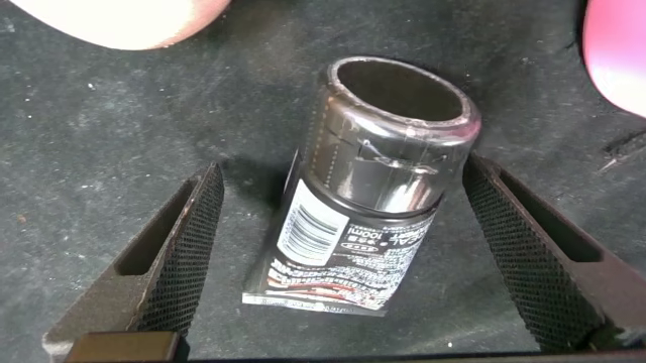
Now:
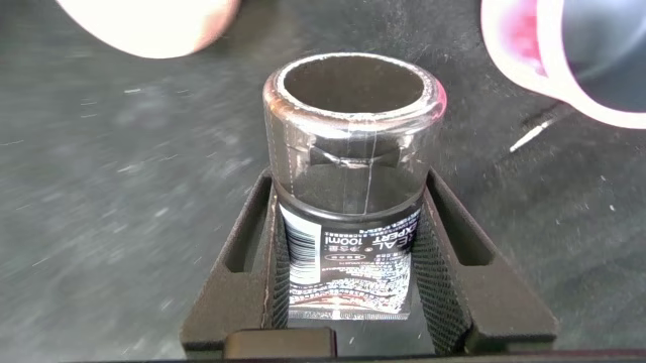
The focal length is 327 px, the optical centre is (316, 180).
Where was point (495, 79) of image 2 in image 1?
[581, 93]
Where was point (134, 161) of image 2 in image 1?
[97, 179]
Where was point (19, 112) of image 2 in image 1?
out of view
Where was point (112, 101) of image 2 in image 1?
[62, 99]
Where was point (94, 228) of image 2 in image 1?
[47, 256]
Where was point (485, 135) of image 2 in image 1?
[553, 162]
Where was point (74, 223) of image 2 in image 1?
[19, 250]
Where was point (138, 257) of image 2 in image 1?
hidden
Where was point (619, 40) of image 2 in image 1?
out of view
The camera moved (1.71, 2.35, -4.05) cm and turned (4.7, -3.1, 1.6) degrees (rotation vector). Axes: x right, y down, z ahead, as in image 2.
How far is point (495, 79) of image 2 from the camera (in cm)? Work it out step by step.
Same point in image 1: (581, 93)
Lens distortion: small
Corrected for the turn = (581, 93) rotated by (-4.7, 3.1, -1.6) degrees = (604, 110)
Parallax in x = 604 - 495 = 109 px
Pixels from centre = 604 - 316 = 288 px
Depth = (focal length * move right - pixels from centre * move ahead) / parallax = (327 * 1.71 - 288 * (-4.05)) / 109 = (559.17 - (-1166.4)) / 109 = 1725.57 / 109 = 15.8 cm
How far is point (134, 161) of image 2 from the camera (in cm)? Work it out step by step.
Same point in image 1: (97, 179)
Lens distortion: small
Corrected for the turn = (97, 179) rotated by (-4.7, 3.1, -1.6) degrees = (121, 211)
Parallax in y = 211 - 161 = 50 px
Pixels from centre = 211 - 180 = 31 px
Depth = (focal length * move down - pixels from centre * move ahead) / parallax = (327 * 2.35 - 31 * (-4.05)) / 50 = (768.45 - (-125.55)) / 50 = 894 / 50 = 17.9 cm
